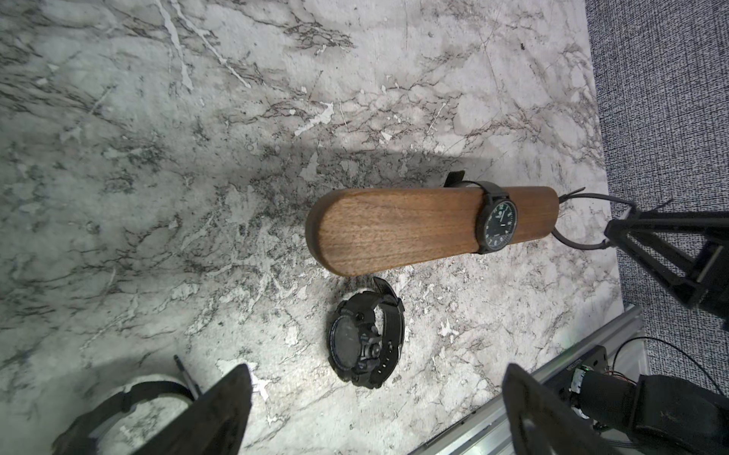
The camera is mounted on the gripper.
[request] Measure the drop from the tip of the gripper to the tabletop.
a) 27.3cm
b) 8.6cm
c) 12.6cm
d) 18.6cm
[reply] c
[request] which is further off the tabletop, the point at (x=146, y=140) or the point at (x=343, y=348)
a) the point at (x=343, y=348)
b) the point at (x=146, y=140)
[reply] a
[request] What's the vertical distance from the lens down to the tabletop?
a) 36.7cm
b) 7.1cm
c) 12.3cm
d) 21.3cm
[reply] d
